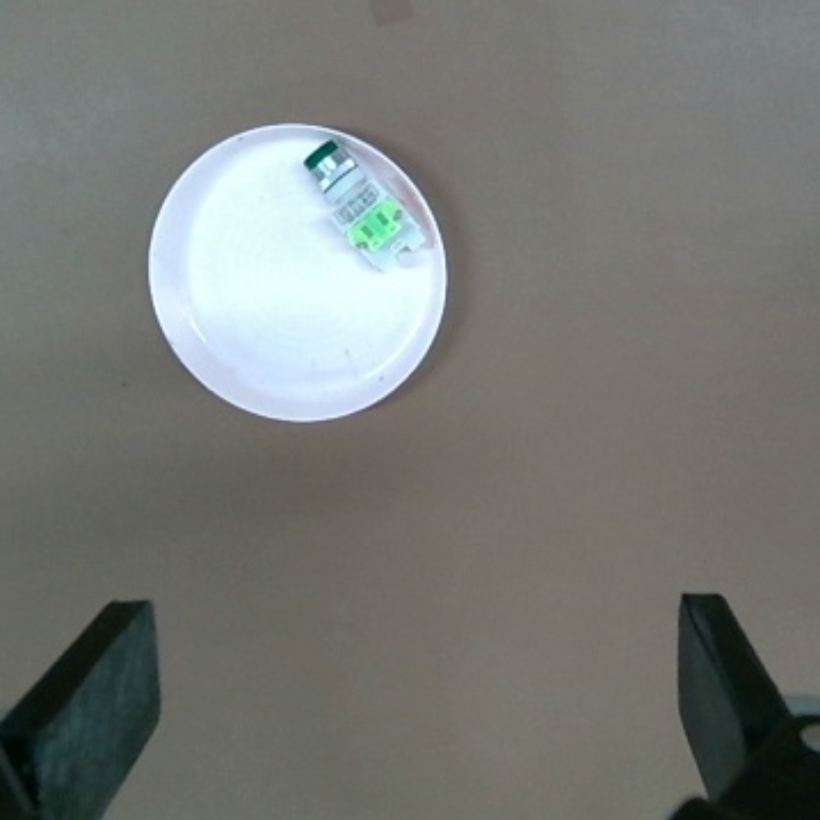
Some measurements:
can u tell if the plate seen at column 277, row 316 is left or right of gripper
Left.
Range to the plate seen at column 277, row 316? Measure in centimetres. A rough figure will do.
56cm.
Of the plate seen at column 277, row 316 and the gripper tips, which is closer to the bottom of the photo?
The gripper tips.
